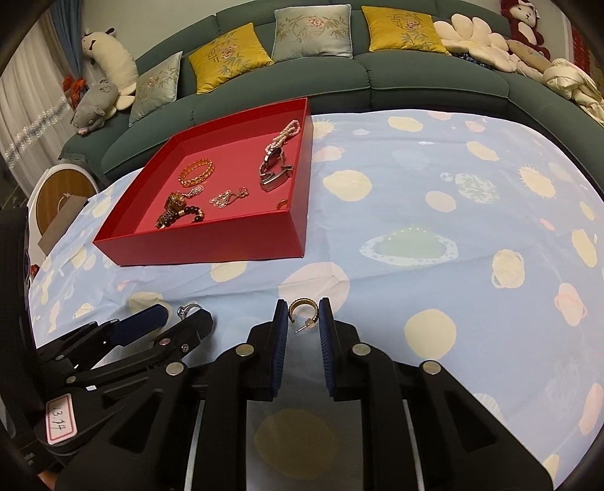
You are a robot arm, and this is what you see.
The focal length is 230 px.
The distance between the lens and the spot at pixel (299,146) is 19 centimeters.
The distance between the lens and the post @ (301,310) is 15 centimeters.
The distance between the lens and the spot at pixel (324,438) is 10 centimeters.
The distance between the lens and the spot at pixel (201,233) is 16 centimeters.
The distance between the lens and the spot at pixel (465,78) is 57 centimeters.
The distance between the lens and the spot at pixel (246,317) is 15 centimeters.
